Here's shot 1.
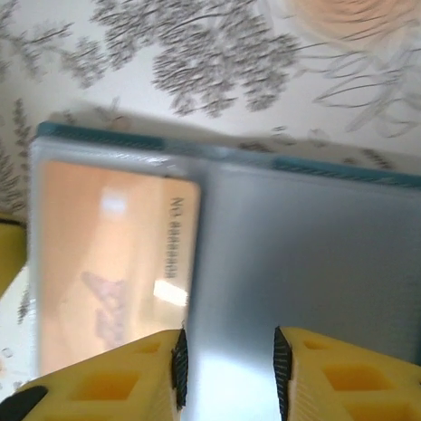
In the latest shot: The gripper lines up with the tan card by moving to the left.
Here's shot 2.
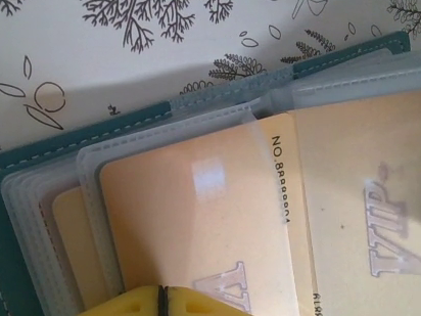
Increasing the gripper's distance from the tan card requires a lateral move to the left.
